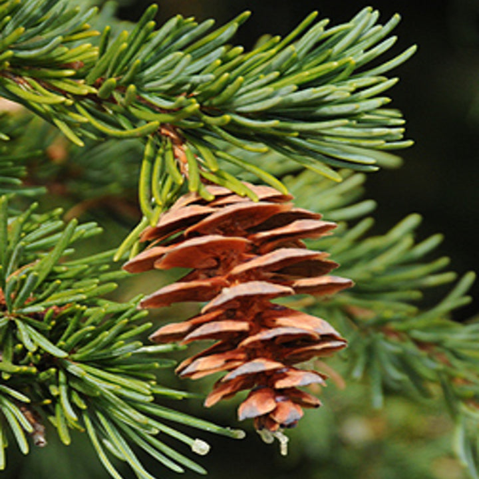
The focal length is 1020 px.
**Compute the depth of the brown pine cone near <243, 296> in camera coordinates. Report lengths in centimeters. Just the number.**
15.2

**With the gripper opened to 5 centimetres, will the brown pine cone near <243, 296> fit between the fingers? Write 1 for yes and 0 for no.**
1

